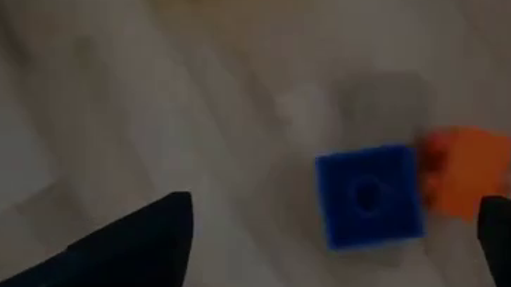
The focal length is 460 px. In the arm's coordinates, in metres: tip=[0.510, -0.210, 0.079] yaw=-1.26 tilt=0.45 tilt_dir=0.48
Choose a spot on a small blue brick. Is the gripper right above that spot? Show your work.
Small blue brick: at (369, 196)
Where the gripper would land: (340, 199)
Gap right in the image ≈ 0.010 m
Gap up in the image ≈ 0.001 m
Image right, in the arm's axes = (cos(yaw), sin(yaw)) = (cos(-1.26), sin(-1.26)) = (0.306, -0.952)
Image up, in the arm's axes = (-sin(yaw), cos(yaw)) = (0.952, 0.306)
Move = gap right × image right + gap up × image up = 0.010 × (0.306, -0.952) + 0.001 × (0.952, 0.306) = (0.004, -0.009) m
Goal = tip + move = (0.510, -0.210) + (0.004, -0.009) = (0.514, -0.219) m
Length of the move = √(0.004² + (-0.009)²) = 0.010 m
Lined up (within 0.02 m)? 0.010 < 0.02, so yes
